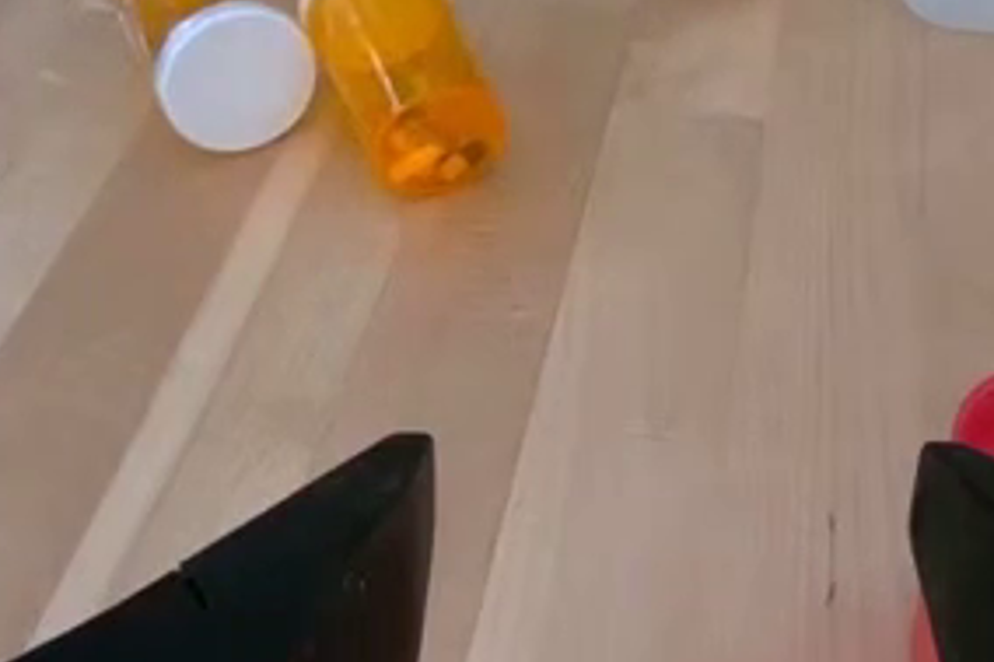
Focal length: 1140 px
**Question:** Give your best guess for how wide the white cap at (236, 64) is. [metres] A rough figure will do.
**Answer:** 0.04 metres wide.

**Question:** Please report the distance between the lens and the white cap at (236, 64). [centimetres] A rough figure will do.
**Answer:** It's 32 centimetres away.

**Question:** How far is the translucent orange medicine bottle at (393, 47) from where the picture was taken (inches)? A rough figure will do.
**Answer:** Looks like 12 inches.

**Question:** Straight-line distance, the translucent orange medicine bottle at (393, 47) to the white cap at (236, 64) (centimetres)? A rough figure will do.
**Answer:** Roughly 5 centimetres.

